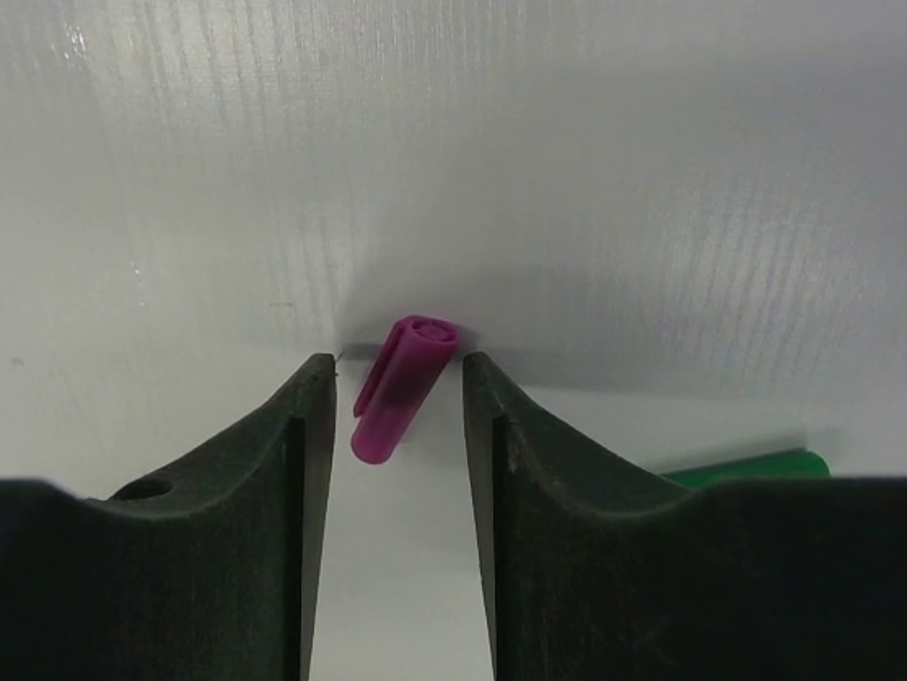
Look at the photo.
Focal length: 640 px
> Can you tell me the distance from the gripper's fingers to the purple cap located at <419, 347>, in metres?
Around 0.009 m to the purple cap located at <419, 347>.
